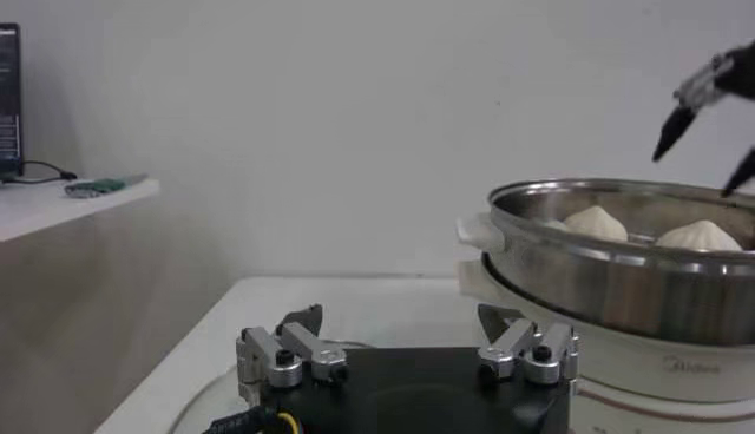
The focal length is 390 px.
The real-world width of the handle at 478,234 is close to 4.6 cm.
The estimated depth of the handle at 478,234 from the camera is 39.3 cm.
